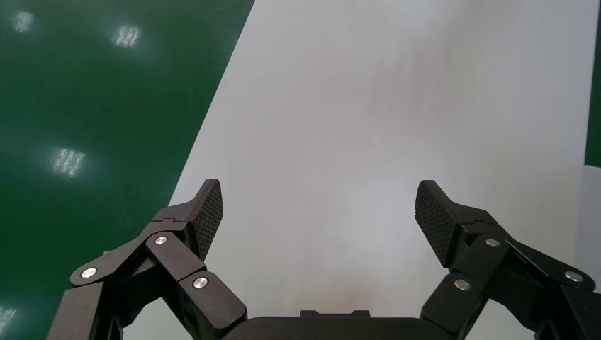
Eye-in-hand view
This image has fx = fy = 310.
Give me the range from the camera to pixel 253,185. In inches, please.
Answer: 19.4 in
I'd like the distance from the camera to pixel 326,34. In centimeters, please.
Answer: 56.4 cm
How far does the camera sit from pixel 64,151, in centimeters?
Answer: 51.7 cm
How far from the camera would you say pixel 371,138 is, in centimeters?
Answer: 50.8 cm
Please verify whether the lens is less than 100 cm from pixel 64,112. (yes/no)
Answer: Yes
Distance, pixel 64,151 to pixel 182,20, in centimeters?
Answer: 31.7 cm
